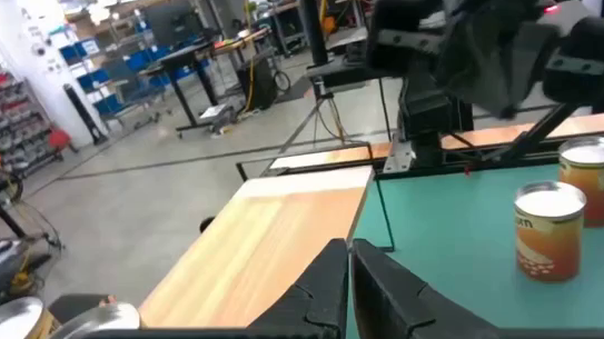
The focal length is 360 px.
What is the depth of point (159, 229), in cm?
267.1
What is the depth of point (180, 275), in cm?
38.8
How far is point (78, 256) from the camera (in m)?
2.70
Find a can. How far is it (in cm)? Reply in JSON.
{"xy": [551, 202], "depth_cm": 38.8}
